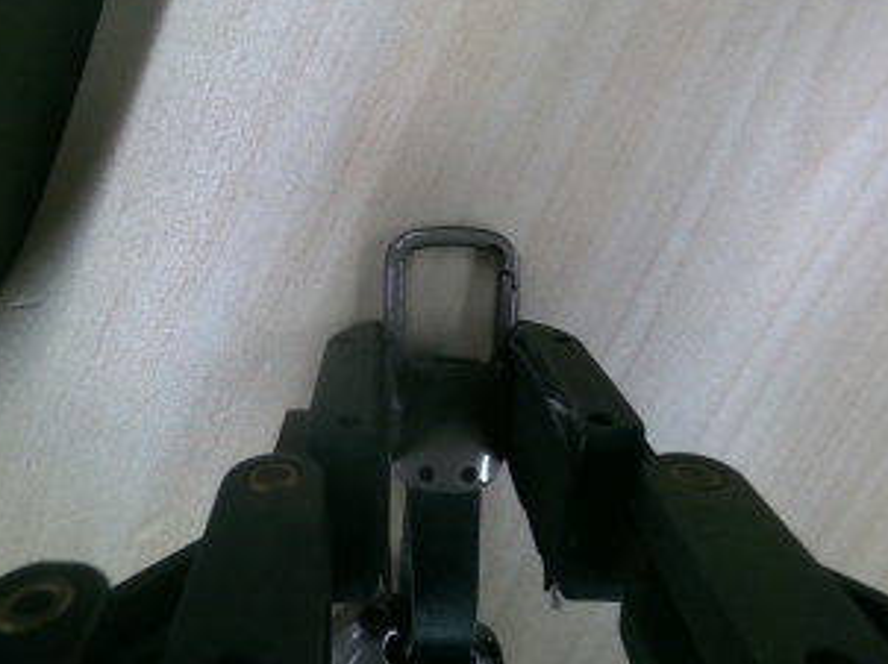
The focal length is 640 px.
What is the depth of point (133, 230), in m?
0.101
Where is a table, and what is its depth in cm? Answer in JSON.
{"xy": [718, 174], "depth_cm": 10.3}
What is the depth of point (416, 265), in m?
0.104
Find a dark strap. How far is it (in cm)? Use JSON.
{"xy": [436, 424], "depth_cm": 8.7}
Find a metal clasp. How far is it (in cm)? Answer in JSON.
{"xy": [448, 292], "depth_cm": 9.3}
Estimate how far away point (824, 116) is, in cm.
10.2
